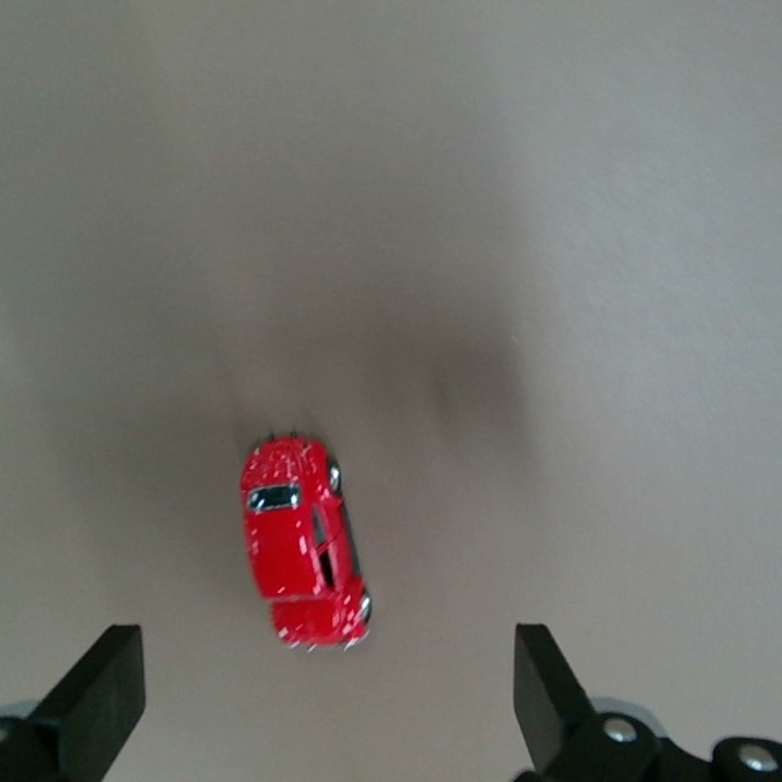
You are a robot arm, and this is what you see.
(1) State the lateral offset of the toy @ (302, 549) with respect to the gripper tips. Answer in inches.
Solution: 0.6 in to the left
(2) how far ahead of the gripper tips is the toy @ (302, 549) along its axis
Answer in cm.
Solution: 6.2 cm
